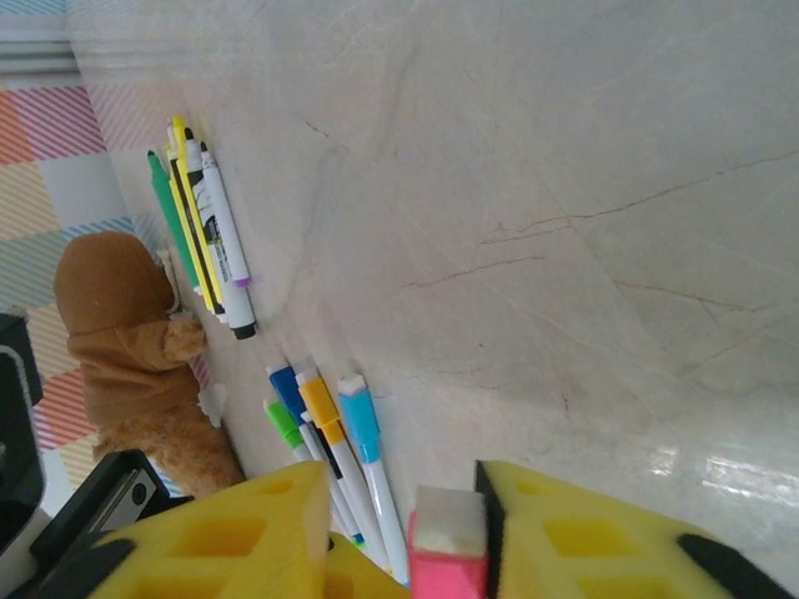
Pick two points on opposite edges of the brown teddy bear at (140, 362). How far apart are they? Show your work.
True size ≈ 25.8 cm
Opposite edges: (105, 231), (172, 479)
Size in the image = √((172 − 105)² + (479 − 231)²) = 257 px
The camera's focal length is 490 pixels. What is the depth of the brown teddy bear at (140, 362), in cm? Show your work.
Distance from the camera = focal length × true size ÷ size in the image = 490 × 25.8 ÷ 257 = 49.2 cm
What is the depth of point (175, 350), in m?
0.447
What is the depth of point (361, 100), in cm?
16.1
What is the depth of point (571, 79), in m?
0.101
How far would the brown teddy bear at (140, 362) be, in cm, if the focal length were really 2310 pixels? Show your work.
Distance from the camera = focal length × true size ÷ size in the image = 2310 × 25.8 ÷ 257 = 231.9 cm
